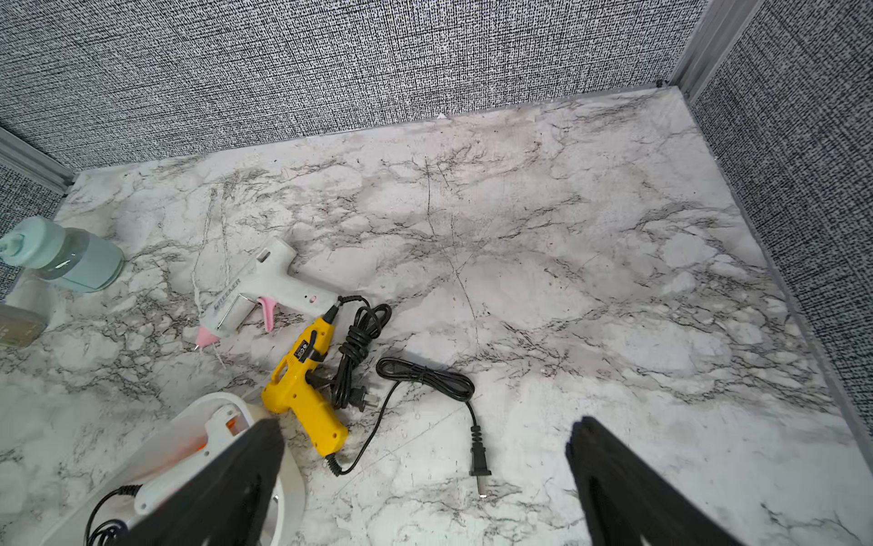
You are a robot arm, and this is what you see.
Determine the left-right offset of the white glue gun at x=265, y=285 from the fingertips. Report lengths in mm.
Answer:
Estimate: 214 mm to the left.
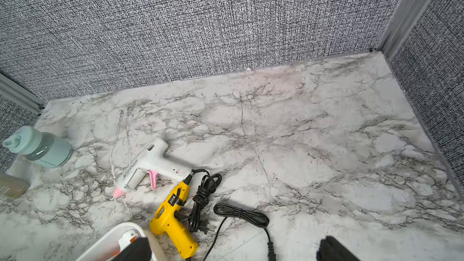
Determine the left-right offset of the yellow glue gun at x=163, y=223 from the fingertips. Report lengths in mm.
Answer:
Estimate: 145 mm to the left.
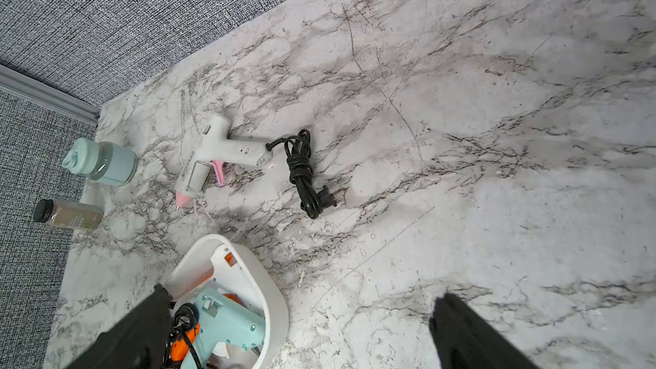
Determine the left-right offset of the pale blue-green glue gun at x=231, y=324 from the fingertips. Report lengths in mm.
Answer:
Estimate: 85 mm to the left.
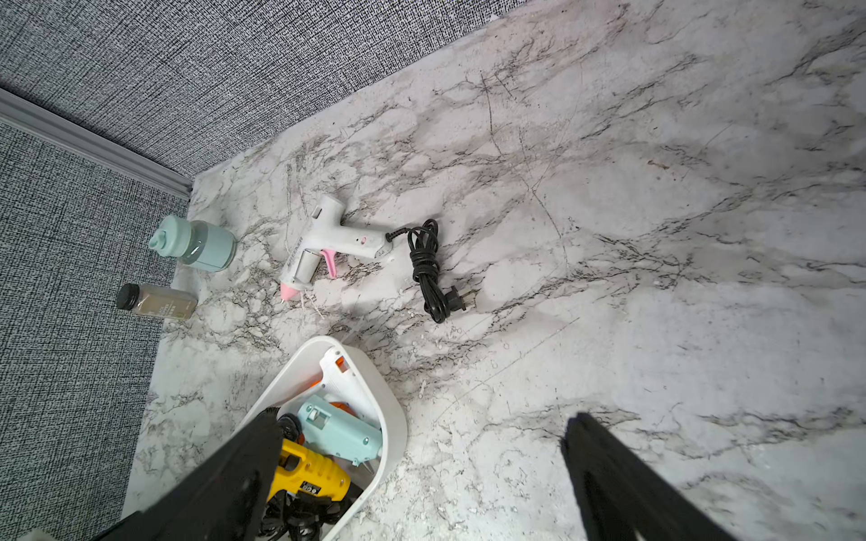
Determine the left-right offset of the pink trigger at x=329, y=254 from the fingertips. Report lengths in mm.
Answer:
Estimate: 135 mm to the left.
